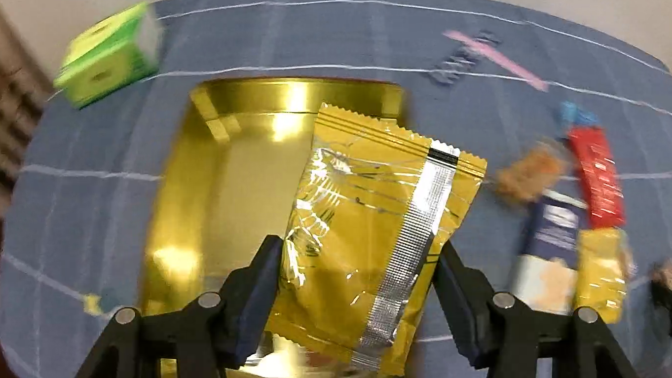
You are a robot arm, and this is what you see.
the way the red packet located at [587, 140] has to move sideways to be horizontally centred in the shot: left.
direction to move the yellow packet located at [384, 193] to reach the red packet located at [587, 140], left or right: right
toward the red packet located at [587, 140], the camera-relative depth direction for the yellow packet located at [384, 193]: farther
